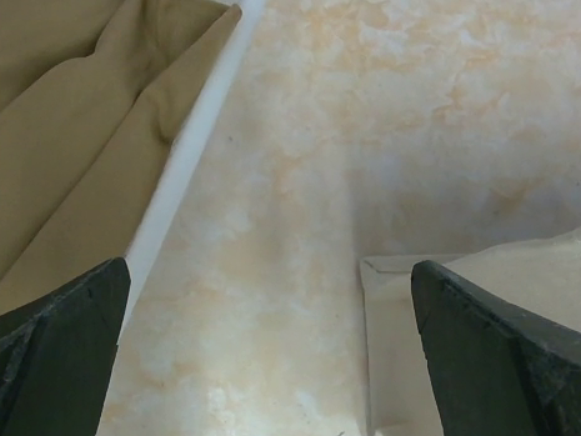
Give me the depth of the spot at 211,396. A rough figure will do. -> The photo places the spot at 211,396 at a depth of 0.35 meters.
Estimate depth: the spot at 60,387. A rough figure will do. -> The estimated depth of the spot at 60,387 from the camera is 0.10 meters.
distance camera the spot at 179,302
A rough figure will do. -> The spot at 179,302 sits 0.35 meters from the camera.
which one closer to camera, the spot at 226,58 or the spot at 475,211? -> Checking the spot at 226,58 against the spot at 475,211, the one with less depth is the spot at 226,58.
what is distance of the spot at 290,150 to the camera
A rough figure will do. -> The range from the camera to the spot at 290,150 is 0.39 meters.
